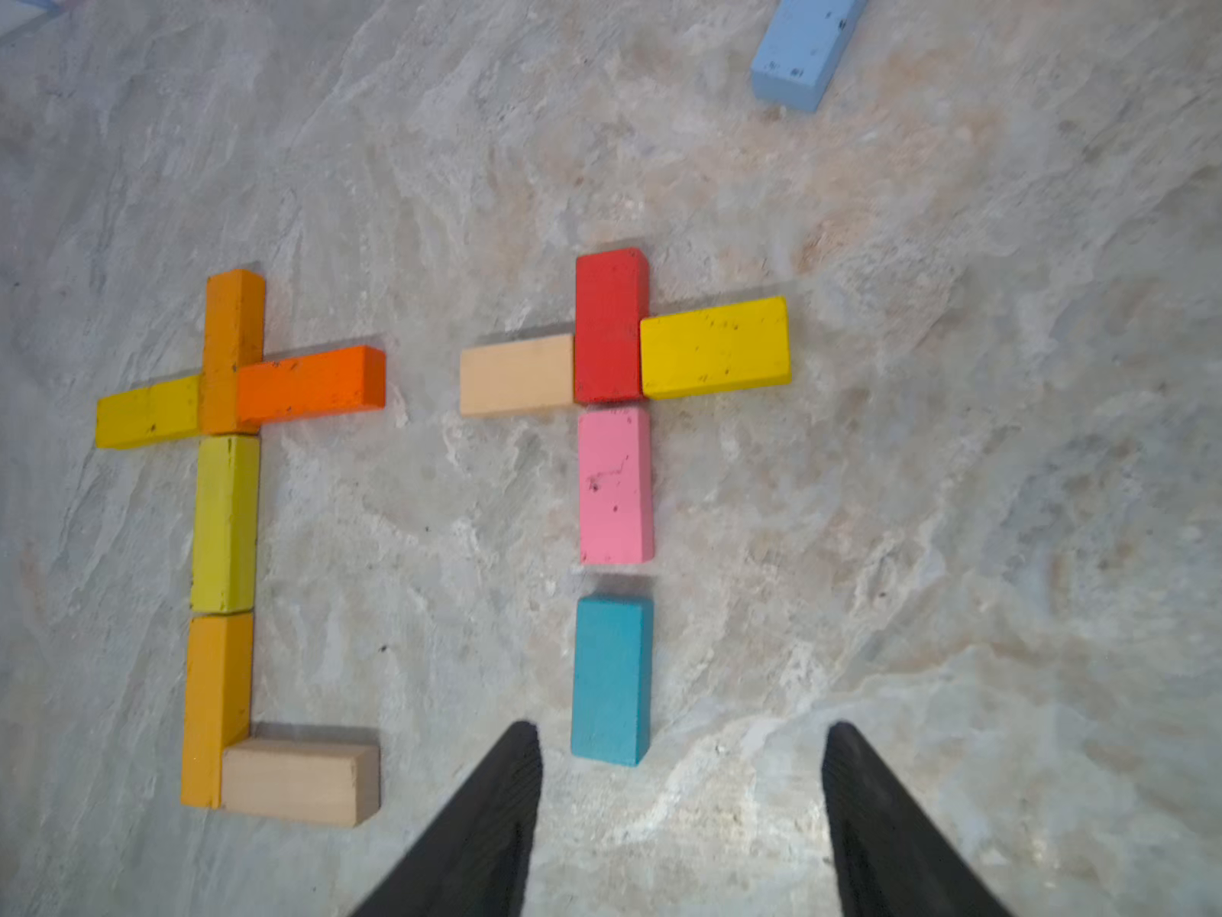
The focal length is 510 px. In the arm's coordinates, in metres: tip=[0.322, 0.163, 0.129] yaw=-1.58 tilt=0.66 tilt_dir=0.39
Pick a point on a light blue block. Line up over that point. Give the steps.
Light blue block: at (614, 622)
Going straight down, the gripper lands at: (774, 633)
Offset right in the image: about -0.063 m
Offset up in the image: about 0.002 m
Image right, in the arm's axes = (cos(yaw), sin(yaw)) = (cos(-1.58), sin(-1.58)) = (-0.009, -1.000)
Image up, in the arm's axes = (-sin(yaw), cos(yaw)) = (1.000, -0.009)
Move = offset right * image right + offset up * image up = -0.063 * (-0.009, -1.000) + 0.002 * (1.000, -0.009) = (0.003, 0.063) m
Goal = tip + move = (0.322, 0.163) + (0.003, 0.063) = (0.325, 0.226) m
Distance to move = sqrt(0.003^2 + 0.063^2) = 0.063 m
Lined up to begin with (within 0.02 m)? 0.063 >= 0.02, so no
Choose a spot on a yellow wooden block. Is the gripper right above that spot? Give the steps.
Yellow wooden block: at (721, 348)
Going straight down, the gripper lands at: (774, 633)
Offset right in the image: about -0.017 m
Offset up in the image: about 0.106 m
Image right, in the arm's axes = (cos(yaw), sin(yaw)) = (cos(-1.58), sin(-1.58)) = (-0.009, -1.000)
Image up, in the arm's axes = (-sin(yaw), cos(yaw)) = (1.000, -0.009)
Move = offset right * image right + offset up * image up = -0.017 * (-0.009, -1.000) + 0.106 * (1.000, -0.009) = (0.106, 0.016) m
Goal = tip + move = (0.322, 0.163) + (0.106, 0.016) = (0.428, 0.179) m
Distance to move = sqrt(0.106^2 + 0.016^2) = 0.107 m
Lined up (within 0.02 m)? 0.107 >= 0.02, so no
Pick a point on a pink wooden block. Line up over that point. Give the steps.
Pink wooden block: at (614, 456)
Going straight down, the gripper lands at: (774, 633)
Offset right in the image: about -0.064 m
Offset up in the image: about 0.066 m
Image right, in the arm's axes = (cos(yaw), sin(yaw)) = (cos(-1.58), sin(-1.58)) = (-0.009, -1.000)
Image up, in the arm's axes = (-sin(yaw), cos(yaw)) = (1.000, -0.009)
Move = offset right * image right + offset up * image up = -0.064 * (-0.009, -1.000) + 0.066 * (1.000, -0.009) = (0.067, 0.063) m
Goal = tip + move = (0.322, 0.163) + (0.067, 0.063) = (0.389, 0.226) m
Distance to move = sqrt(0.067^2 + 0.063^2) = 0.092 m
Lined up to begin with (within 0.02 m)? 0.092 >= 0.02, so no
